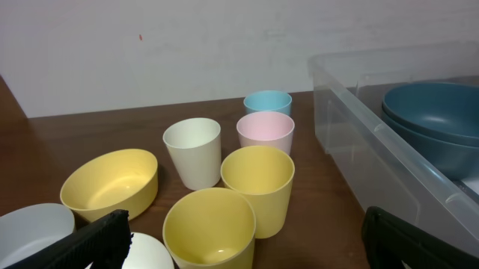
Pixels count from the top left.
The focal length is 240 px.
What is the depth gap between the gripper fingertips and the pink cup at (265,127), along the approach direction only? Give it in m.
Close to 0.255 m.
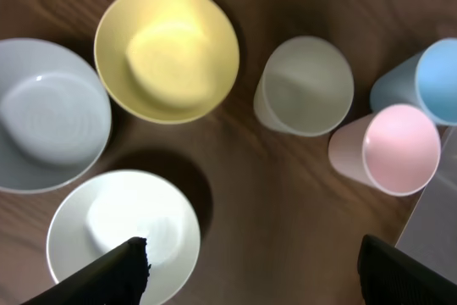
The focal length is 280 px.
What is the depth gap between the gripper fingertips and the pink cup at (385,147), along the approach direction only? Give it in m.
Close to 0.188 m.
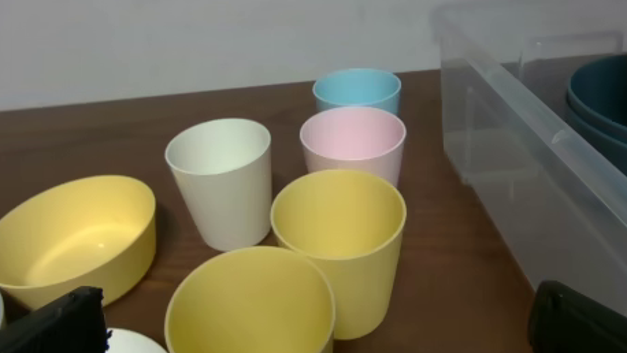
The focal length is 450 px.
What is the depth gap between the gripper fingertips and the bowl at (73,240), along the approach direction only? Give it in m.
Close to 0.227 m.
